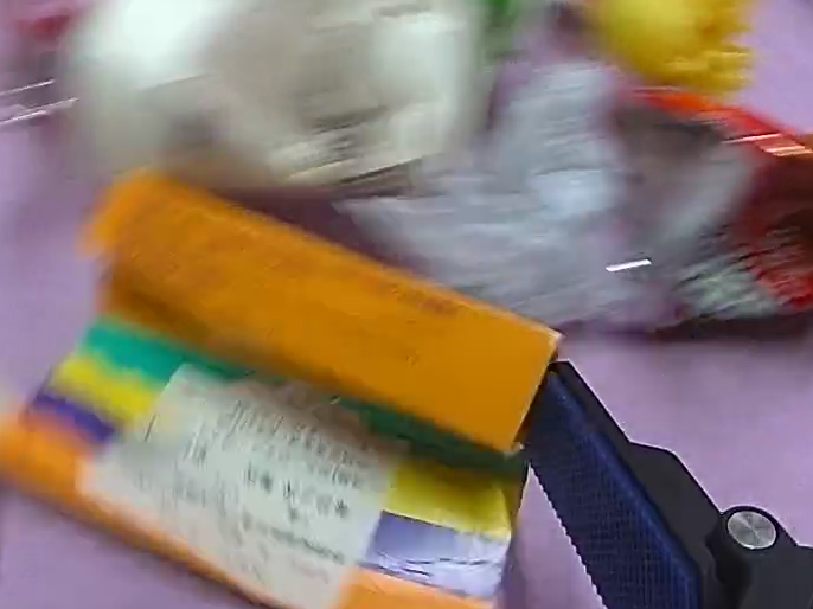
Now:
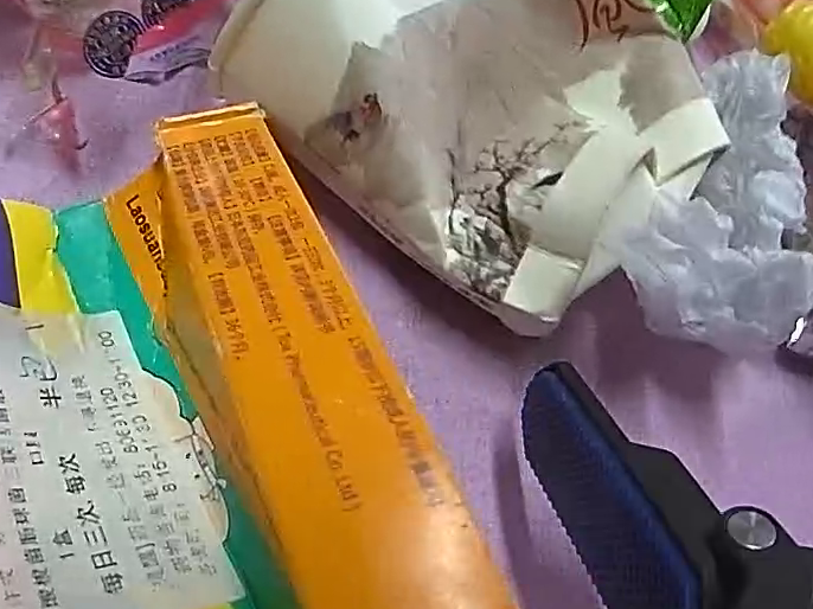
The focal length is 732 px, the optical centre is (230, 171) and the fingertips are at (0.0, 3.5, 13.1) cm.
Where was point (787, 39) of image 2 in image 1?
[610, 24]
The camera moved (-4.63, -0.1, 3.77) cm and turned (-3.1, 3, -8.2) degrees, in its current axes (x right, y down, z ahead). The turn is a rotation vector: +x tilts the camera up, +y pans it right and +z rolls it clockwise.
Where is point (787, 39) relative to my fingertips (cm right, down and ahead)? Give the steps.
Match in image 1: (610, 24)
Lens distortion: too large to triangulate
Depth by eye ≈ 15.3 cm
Right of the camera ≈ 15.1 cm
Down from the camera ≈ -3.6 cm
From the fingertips = (right, down, depth) − fingertips = (15.1, -3.6, 15.3) − (0.0, 3.5, 13.1) = (15.1, -7.1, 2.2) cm
Between the fingers? no
